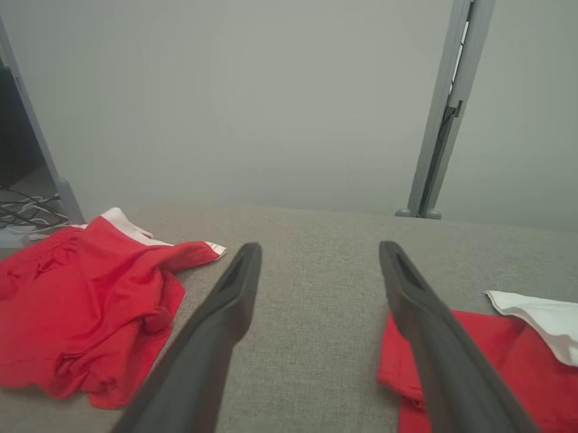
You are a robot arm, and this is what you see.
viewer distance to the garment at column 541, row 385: 170 millimeters.
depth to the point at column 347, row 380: 212 millimeters.
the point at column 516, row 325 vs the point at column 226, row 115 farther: The point at column 226, row 115.
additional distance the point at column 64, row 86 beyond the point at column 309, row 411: 551 millimeters.
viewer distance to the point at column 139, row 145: 789 millimeters.
